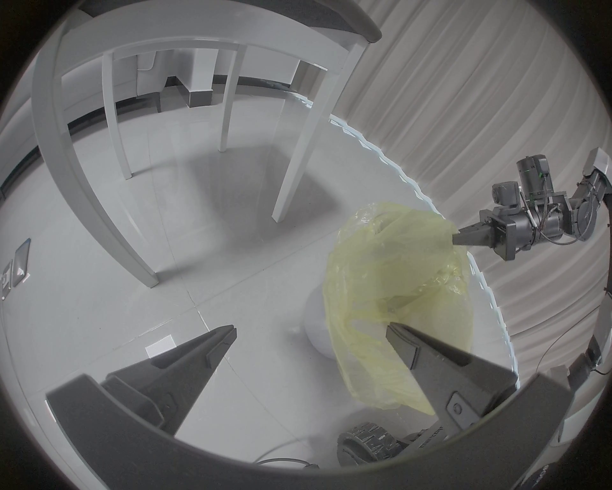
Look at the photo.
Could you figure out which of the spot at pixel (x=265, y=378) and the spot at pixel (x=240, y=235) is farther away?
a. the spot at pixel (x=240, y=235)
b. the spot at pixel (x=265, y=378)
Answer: a. the spot at pixel (x=240, y=235)
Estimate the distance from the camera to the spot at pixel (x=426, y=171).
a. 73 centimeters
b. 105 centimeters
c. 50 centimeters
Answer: b. 105 centimeters
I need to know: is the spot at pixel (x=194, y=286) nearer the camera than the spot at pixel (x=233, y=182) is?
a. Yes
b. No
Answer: a. Yes
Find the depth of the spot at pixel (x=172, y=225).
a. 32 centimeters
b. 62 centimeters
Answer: a. 32 centimeters
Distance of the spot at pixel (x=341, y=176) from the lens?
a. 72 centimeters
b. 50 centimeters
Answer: a. 72 centimeters
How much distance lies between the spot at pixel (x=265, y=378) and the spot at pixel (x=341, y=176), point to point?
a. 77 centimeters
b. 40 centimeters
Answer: a. 77 centimeters
